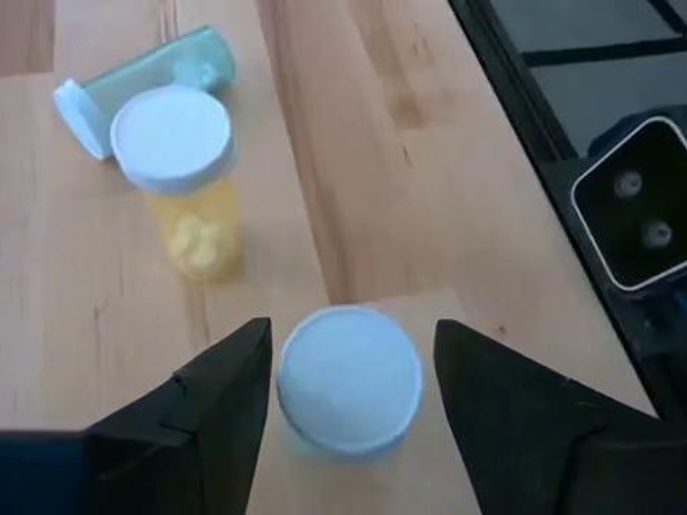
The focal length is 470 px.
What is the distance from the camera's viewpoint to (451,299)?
0.163 meters

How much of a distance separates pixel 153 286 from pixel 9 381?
0.161 ft

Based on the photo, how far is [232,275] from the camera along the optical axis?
155mm

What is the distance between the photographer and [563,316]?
16.6cm

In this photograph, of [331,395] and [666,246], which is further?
[666,246]

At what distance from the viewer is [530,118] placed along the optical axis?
0.666 feet

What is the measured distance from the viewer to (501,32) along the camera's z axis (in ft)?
0.741

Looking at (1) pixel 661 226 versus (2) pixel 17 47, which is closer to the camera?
(1) pixel 661 226

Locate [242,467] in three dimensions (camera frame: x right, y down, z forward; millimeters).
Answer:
(-17, 36, 78)

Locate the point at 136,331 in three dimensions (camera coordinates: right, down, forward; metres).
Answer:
(-0.065, 0.023, 0.142)

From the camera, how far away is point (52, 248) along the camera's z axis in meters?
0.150

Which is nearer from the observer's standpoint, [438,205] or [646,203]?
[646,203]

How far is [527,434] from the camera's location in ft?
0.234

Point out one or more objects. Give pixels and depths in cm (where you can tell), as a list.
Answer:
- yellow bottle (186,178): 9.7 cm
- upright clear teal bottle (351,381)

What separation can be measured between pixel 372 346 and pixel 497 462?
2.9 cm

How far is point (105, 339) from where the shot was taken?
14.0 centimetres

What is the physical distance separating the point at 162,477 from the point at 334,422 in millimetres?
40

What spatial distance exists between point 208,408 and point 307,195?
0.391ft
